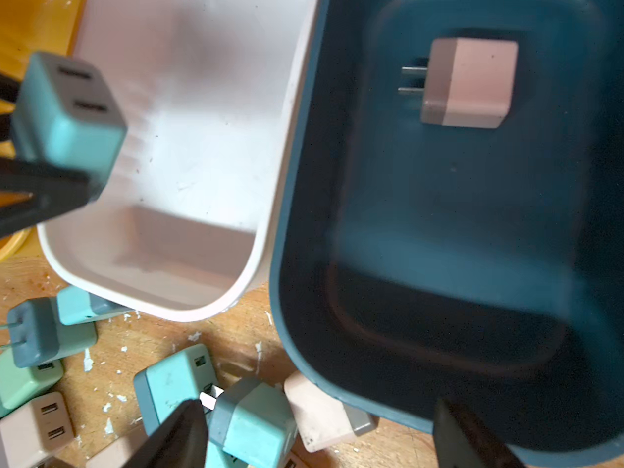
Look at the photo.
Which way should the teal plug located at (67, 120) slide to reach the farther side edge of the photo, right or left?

right

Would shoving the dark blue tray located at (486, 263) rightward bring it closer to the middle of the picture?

no

